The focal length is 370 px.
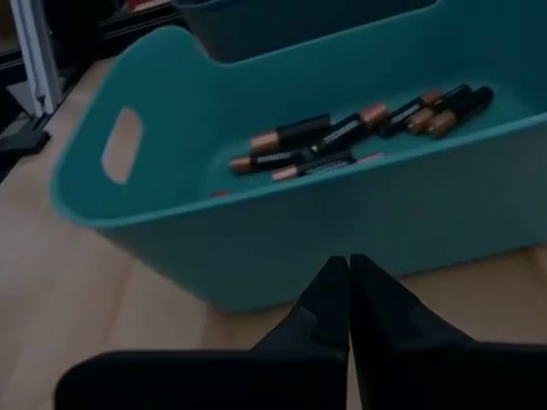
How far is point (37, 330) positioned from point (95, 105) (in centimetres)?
11.6

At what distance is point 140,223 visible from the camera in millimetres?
104

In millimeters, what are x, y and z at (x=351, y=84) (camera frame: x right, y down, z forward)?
(47, -72, 221)

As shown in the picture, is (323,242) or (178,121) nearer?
(323,242)

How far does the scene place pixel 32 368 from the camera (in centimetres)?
17.6

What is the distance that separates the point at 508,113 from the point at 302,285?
14.9cm

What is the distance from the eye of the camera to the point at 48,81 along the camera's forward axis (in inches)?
15.00

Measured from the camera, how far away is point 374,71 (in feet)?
0.710

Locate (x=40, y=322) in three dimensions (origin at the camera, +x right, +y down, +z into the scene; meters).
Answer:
(-0.116, 0.059, 0.194)

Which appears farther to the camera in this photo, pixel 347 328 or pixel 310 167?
pixel 310 167

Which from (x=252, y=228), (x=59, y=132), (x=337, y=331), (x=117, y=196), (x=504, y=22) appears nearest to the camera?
(x=337, y=331)

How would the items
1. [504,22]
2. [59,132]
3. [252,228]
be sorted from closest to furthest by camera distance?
[252,228] < [504,22] < [59,132]

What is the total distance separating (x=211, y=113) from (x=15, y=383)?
0.165 m

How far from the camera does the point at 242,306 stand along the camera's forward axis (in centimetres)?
15.3

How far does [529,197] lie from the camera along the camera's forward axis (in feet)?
0.362

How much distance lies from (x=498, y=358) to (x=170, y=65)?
8.11 inches

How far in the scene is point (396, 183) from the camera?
0.097 metres

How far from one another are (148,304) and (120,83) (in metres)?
0.103

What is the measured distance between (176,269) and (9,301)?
0.145m

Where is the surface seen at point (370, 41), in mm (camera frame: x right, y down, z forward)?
(55, -93, 207)

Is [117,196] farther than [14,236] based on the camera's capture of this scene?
No

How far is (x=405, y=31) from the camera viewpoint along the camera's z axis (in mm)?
203

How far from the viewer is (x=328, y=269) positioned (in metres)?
0.094
